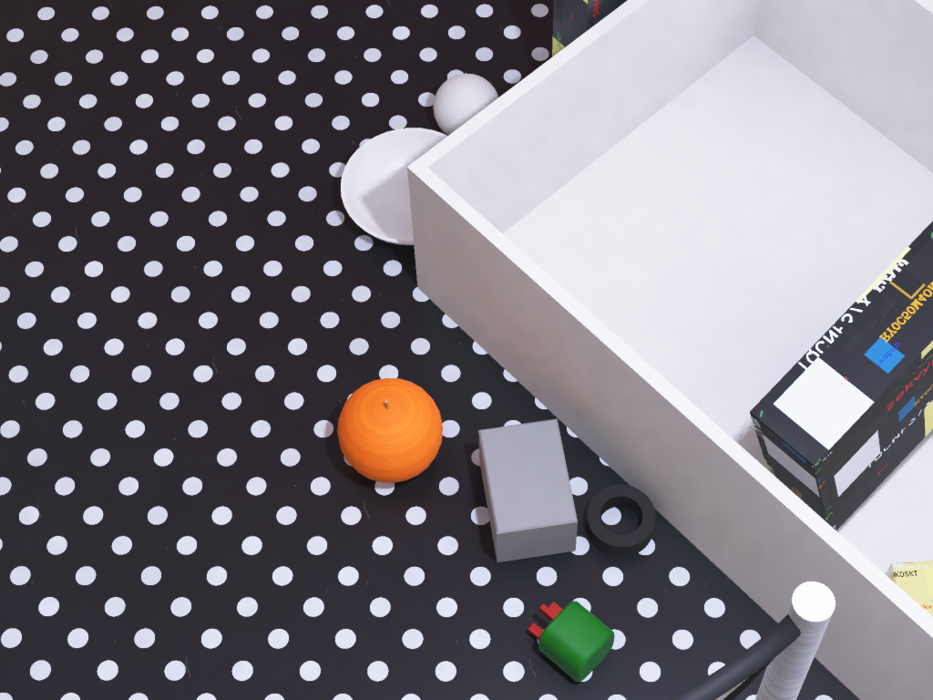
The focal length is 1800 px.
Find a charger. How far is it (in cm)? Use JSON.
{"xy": [573, 639], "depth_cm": 127.8}
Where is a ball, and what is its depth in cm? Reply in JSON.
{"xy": [461, 100], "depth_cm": 149.7}
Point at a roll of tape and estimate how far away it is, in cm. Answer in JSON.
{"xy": [625, 500], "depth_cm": 136.0}
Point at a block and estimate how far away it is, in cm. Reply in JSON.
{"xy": [528, 490], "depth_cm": 131.8}
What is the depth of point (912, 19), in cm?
140.7
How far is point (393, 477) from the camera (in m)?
1.346
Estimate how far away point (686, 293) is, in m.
1.459
